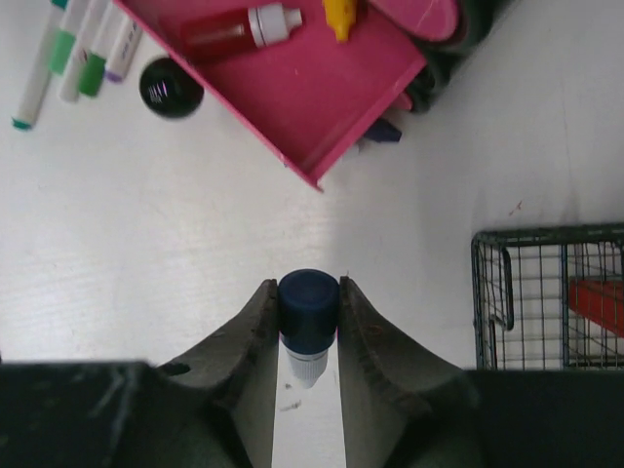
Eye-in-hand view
* **depth order point (14, 268) vs point (132, 387) - farther:** point (14, 268)
* **viewer distance to point (270, 313):** 4 inches
* **deeper of point (380, 348) and point (492, 111):** point (492, 111)
* **point (315, 235) camera range:** 12 inches
* **distance from camera to point (362, 233):** 12 inches
